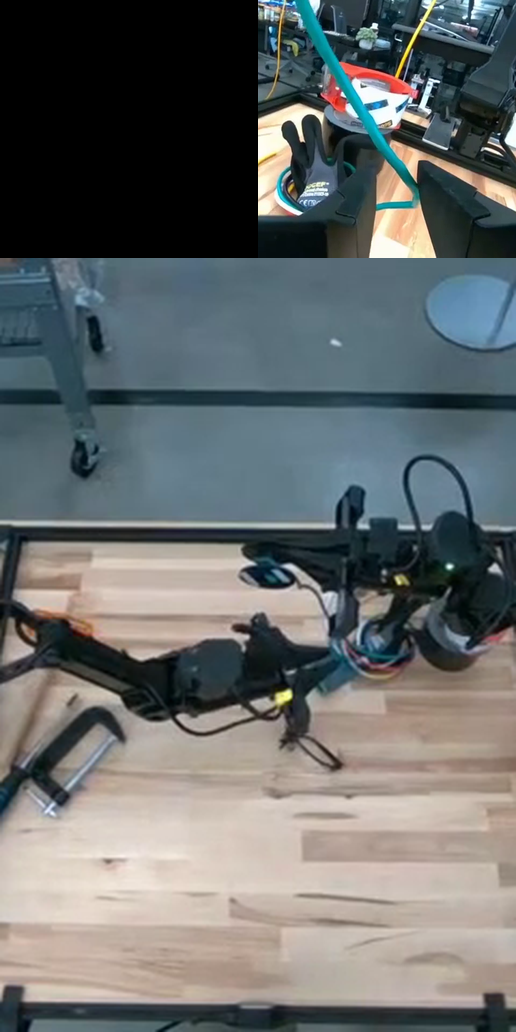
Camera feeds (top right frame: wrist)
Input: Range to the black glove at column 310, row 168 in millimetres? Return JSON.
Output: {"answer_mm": 252}
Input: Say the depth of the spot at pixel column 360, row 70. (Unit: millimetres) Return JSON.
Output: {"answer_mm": 329}
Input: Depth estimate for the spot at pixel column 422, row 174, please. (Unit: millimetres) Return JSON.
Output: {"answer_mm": 94}
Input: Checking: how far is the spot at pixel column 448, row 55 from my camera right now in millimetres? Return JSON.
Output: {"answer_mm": 777}
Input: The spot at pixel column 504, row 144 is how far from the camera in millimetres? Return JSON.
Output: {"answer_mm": 422}
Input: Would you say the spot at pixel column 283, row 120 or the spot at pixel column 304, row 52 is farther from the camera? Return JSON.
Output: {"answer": "spot at pixel column 304, row 52"}
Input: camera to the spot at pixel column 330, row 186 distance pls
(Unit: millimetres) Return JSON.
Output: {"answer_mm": 243}
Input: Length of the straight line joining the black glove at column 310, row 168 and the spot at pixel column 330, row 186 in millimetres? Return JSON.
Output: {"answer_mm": 31}
